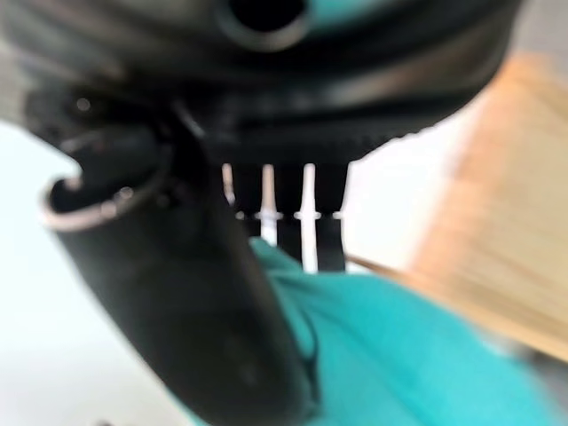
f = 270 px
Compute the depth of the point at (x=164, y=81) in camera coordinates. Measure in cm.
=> ~5.2 centimeters
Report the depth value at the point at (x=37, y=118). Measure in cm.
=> ~5.5 centimeters
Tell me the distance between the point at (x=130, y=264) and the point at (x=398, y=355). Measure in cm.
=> ~7.6 centimeters
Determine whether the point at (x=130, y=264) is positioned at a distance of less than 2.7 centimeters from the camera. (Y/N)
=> N
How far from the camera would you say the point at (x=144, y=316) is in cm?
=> ~6.6 centimeters
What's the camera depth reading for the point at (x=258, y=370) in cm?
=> ~7.2 centimeters
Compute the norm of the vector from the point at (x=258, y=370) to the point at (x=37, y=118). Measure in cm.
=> ~7.8 centimeters
